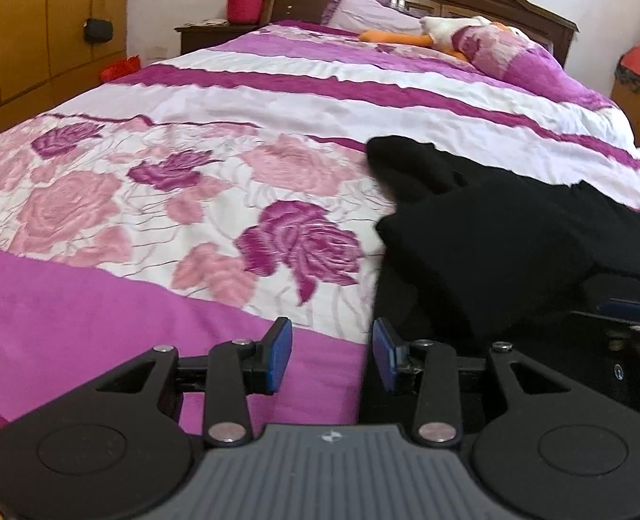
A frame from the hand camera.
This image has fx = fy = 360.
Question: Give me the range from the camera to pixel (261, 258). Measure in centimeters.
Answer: I'd estimate 24 cm.

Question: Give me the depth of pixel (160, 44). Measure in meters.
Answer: Depth: 1.99 m.

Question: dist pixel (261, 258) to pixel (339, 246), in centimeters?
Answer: About 6 cm.

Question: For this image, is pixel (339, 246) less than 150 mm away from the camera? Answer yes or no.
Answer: No.

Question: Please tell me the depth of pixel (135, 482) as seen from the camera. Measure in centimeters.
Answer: Pixel (135, 482) sits about 4 cm away.

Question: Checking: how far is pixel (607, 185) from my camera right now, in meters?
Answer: Close to 0.44 m.

